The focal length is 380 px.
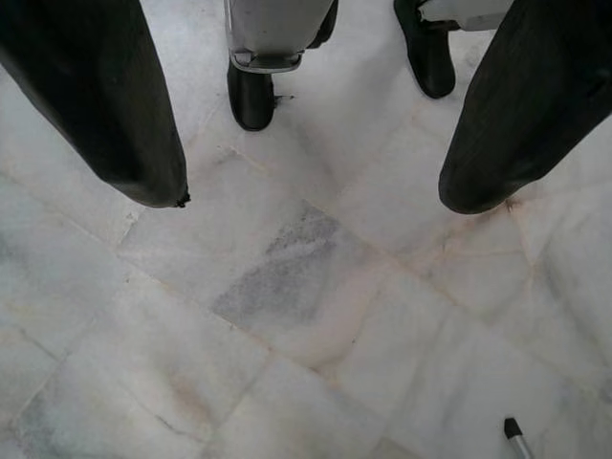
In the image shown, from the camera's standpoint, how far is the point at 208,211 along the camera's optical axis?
63.7cm

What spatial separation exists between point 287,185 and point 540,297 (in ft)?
1.842

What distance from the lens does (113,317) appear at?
62.7 centimetres

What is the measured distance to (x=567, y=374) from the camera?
80.3 cm

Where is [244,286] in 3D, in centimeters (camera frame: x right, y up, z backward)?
(-10.4, -8.5, -65.7)

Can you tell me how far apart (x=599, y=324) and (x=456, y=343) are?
34.0 centimetres

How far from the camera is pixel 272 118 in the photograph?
63.9cm

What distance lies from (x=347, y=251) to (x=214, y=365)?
12.08 inches

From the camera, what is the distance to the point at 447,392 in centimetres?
74.2

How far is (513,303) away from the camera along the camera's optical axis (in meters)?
0.753

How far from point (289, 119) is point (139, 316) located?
0.416m

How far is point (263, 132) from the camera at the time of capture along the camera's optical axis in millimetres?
640

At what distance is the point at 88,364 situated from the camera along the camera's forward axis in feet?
2.064

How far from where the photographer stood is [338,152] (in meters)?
0.665

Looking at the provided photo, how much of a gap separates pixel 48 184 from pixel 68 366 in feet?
0.985

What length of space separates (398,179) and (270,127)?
24.5 centimetres

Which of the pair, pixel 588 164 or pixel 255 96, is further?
pixel 588 164

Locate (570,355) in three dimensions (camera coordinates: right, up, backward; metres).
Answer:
(0.563, -0.250, -0.798)

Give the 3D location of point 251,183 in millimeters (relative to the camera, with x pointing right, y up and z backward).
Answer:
(-90, 92, -645)

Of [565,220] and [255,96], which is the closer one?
[255,96]
